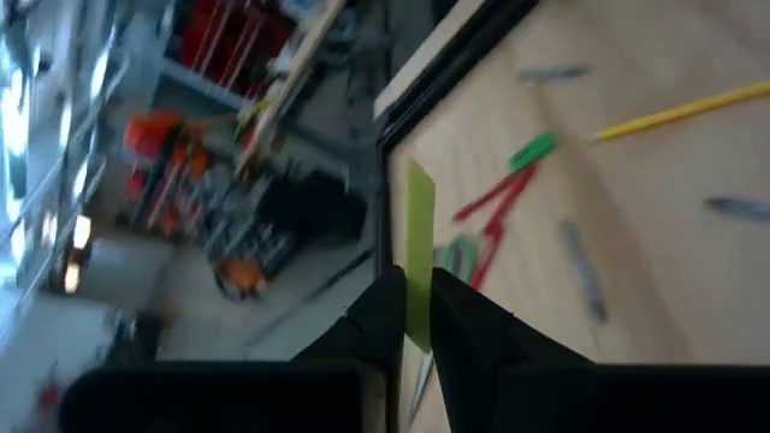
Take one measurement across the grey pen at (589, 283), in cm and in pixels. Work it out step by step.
Actual span ≈ 8.4 cm
Edges: (566, 221), (604, 321)
Span in the image = sqrt((604 - 566)^2 + (321 - 221)^2) = 107 px
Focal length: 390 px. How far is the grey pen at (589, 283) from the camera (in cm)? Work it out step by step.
Depth = focal length * actual span / span in the image = 390 * 8.4 / 107 = 30.6 cm
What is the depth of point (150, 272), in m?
4.64
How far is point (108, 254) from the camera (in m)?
4.44
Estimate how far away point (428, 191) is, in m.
0.10
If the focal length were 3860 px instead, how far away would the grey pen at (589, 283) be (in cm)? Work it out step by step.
Depth = focal length * actual span / span in the image = 3860 * 8.4 / 107 = 303.0 cm
